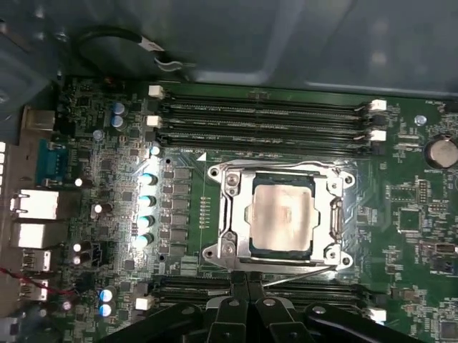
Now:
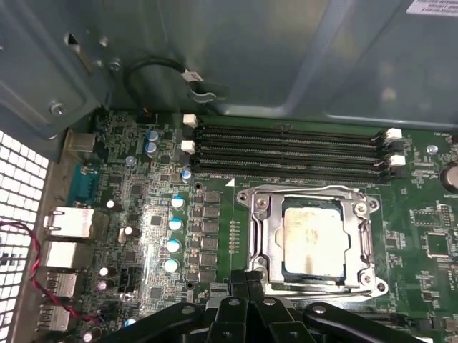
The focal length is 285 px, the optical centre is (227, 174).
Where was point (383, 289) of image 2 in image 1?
[347, 263]
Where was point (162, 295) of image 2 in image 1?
[136, 267]
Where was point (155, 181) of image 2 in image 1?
[125, 156]
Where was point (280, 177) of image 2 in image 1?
[254, 151]
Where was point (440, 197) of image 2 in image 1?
[420, 172]
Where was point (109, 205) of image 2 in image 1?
[77, 183]
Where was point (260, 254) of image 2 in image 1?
[229, 230]
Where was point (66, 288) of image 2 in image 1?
[42, 263]
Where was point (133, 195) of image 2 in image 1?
[103, 171]
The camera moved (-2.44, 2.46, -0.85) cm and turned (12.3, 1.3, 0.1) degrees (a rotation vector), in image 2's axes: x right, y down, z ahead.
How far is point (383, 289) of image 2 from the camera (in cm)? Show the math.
Same point in image 1: (347, 263)
Lens distortion: small
With the camera's turn undone = (347, 263) rotated by (-12.3, -1.3, -0.1) degrees = (351, 335)
Shift in y = 335 − 289 = 46 px
Pixels from centre = 335 − 174 = 161 px
Depth = (focal length × move down − pixels from centre × move ahead) / shift = (285 × 2.46 − 161 × (-0.85)) / 46 = (701.1 − (-136.85)) / 46 = 837.95 / 46 = 18.2 cm
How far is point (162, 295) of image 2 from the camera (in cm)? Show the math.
Same point in image 1: (136, 267)
Lens distortion: small
With the camera's turn undone = (136, 267) rotated by (-12.3, -1.3, -0.1) degrees = (119, 342)
Shift in y = 342 − 295 = 47 px
Pixels from centre = 342 − 174 = 168 px
Depth = (focal length × move down − pixels from centre × move ahead) / shift = (285 × 2.46 − 168 × (-0.85)) / 47 = (701.1 − (-142.8)) / 47 = 843.9 / 47 = 18.0 cm
